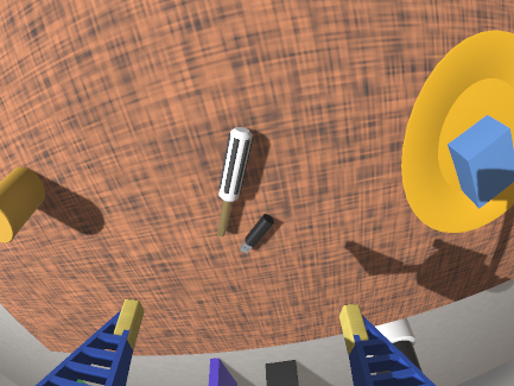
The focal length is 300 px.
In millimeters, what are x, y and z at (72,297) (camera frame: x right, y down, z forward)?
(-261, 146, 344)

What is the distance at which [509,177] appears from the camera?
221 millimetres

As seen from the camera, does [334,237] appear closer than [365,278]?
Yes

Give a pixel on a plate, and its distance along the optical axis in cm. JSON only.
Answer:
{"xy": [460, 102], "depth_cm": 21.8}

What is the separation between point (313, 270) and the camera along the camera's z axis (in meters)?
0.323

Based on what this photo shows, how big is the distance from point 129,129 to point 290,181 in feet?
0.477

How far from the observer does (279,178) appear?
10.17 inches

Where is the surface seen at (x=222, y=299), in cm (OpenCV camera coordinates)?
(-4.2, 13.0, 34.5)

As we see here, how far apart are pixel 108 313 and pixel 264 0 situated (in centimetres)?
41.9

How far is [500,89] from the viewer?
0.208 m

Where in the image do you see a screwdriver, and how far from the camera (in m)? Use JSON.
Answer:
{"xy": [233, 171], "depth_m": 0.233}

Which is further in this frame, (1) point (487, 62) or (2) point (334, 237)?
(2) point (334, 237)

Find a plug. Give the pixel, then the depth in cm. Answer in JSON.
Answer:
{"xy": [257, 233], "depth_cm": 27.5}

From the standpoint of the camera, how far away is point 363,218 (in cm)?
28.6

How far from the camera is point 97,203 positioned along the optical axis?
0.864 ft

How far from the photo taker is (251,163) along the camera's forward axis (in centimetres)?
24.9

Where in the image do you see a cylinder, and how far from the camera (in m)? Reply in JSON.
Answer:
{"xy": [11, 204], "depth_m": 0.199}

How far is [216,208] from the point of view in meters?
0.272

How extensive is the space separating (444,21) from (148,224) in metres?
0.329

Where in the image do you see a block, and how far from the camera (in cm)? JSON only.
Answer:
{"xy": [484, 159], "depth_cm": 21.0}

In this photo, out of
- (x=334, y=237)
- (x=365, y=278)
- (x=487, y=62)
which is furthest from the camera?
(x=365, y=278)

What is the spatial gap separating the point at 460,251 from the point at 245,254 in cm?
28.5
